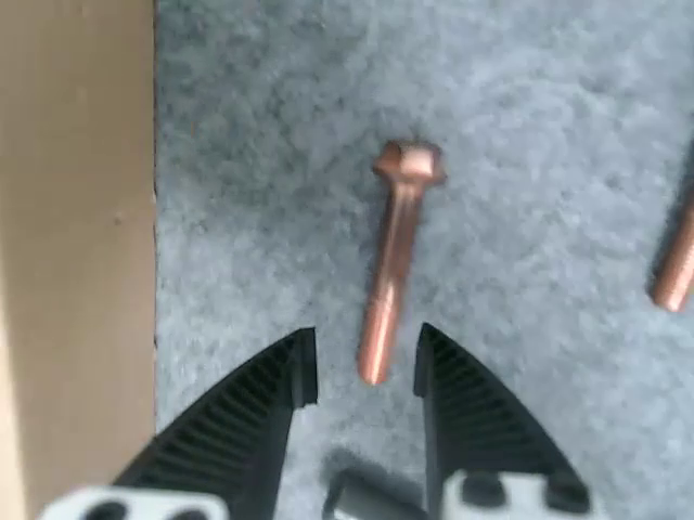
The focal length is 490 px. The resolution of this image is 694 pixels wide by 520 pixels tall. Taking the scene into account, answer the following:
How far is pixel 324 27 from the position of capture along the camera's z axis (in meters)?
0.13

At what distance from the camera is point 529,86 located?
0.13m

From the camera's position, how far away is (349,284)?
15.4 centimetres

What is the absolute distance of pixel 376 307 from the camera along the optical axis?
14.6 centimetres

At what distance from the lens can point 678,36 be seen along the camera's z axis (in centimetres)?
12.8

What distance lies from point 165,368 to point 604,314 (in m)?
0.14

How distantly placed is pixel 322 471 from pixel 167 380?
63 mm

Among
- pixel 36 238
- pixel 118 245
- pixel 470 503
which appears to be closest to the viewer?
pixel 470 503

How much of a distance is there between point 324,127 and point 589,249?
0.283 feet

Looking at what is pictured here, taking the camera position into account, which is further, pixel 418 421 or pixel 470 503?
pixel 418 421

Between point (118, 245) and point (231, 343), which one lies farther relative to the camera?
point (231, 343)

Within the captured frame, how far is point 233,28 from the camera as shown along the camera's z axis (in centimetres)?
13.4

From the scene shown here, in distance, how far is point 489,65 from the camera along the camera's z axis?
13.3cm

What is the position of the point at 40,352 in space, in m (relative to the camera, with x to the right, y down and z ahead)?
(-0.062, 0.019, 0.101)

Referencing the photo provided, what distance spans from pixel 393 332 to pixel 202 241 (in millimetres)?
65

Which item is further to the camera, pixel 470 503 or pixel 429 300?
pixel 429 300

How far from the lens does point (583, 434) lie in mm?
165

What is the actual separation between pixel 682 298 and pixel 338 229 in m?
0.10

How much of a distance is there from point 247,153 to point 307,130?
0.062 feet

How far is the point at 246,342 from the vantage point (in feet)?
0.53

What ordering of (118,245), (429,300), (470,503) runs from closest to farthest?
(470,503) < (118,245) < (429,300)

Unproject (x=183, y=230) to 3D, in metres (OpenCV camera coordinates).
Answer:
(-0.050, -0.009, 0.152)

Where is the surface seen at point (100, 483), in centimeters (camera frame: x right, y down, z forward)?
(-6.8, 6.2, 13.6)
